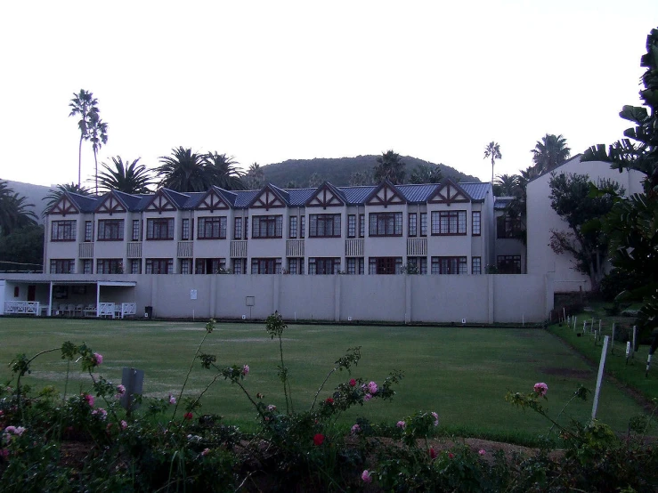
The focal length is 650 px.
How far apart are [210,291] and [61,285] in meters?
15.5

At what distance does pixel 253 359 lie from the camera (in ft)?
61.4

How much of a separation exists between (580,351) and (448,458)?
1990 centimetres

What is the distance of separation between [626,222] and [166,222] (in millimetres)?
52684

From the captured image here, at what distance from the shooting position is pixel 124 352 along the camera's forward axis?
20.2 m

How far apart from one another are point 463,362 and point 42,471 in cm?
1544

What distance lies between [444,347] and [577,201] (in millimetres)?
27196

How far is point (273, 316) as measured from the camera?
7.48 meters

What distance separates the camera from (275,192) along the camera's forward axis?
5559 cm

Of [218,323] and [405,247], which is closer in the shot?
[218,323]

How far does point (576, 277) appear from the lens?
49.3 meters

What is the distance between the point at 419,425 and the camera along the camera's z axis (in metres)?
5.74

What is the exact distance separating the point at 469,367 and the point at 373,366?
9.17ft

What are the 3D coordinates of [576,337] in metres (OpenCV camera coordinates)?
(10.35, 3.82, 27.05)

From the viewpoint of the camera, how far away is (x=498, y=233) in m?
58.0

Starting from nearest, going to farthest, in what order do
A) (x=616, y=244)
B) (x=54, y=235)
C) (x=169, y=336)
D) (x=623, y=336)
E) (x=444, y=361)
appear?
(x=616, y=244)
(x=444, y=361)
(x=623, y=336)
(x=169, y=336)
(x=54, y=235)

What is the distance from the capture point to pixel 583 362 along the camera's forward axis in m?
20.2

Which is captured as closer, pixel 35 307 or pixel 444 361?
pixel 444 361

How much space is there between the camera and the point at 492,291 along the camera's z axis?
4409cm

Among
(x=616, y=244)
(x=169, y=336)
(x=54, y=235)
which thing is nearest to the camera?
(x=616, y=244)

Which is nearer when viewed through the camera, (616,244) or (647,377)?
(616,244)

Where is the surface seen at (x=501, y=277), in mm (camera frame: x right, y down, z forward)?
(11789, 2096, 44156)

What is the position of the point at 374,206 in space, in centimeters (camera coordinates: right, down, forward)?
(372, -324, 5294)
